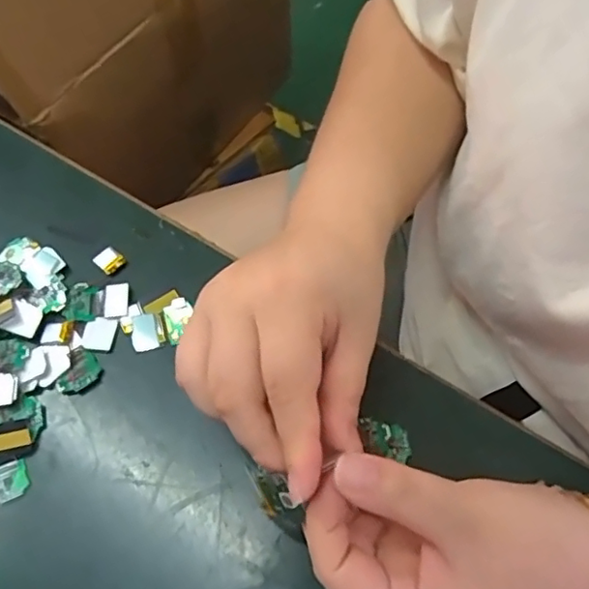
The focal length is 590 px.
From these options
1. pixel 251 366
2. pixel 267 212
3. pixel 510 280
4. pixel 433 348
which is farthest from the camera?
pixel 267 212

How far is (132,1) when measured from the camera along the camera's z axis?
522mm

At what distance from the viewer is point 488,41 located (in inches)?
10.87

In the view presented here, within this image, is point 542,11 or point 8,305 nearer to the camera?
point 542,11

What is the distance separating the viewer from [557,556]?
21.8 centimetres

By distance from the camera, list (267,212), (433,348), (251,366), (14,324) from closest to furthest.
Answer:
1. (251,366)
2. (14,324)
3. (433,348)
4. (267,212)

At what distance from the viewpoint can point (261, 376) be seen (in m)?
0.231

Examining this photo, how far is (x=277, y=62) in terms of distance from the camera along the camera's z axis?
2.478 feet

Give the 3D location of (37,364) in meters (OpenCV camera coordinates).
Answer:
(-0.146, 0.040, 0.337)

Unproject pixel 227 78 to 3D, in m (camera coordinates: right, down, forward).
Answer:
(-0.074, -0.240, 0.680)

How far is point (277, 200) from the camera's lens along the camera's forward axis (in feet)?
1.628

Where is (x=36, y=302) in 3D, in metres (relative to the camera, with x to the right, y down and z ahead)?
(-0.152, 0.005, 0.352)

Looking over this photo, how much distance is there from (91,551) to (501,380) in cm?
25.7

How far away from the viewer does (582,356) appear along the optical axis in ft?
0.855

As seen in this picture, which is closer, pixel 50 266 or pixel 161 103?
pixel 50 266

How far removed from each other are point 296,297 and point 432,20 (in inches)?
7.46

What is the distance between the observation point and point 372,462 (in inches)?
8.51

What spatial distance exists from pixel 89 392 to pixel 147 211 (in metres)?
0.126

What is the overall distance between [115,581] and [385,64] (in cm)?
31.6

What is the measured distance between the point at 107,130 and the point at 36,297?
23.6 centimetres

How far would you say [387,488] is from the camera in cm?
21.0

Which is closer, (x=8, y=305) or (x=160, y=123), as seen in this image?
(x=8, y=305)

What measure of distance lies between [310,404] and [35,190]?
0.898 ft
